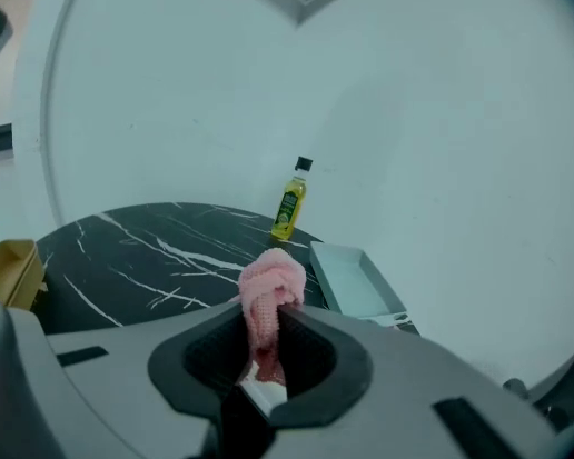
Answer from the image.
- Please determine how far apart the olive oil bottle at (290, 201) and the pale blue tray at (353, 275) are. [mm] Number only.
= 230
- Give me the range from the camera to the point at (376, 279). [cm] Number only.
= 37.3
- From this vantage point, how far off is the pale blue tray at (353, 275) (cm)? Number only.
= 39.0
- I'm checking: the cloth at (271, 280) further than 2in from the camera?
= Yep.
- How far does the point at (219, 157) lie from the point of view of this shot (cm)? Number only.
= 68.5
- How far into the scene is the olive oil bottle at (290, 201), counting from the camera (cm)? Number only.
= 39.1
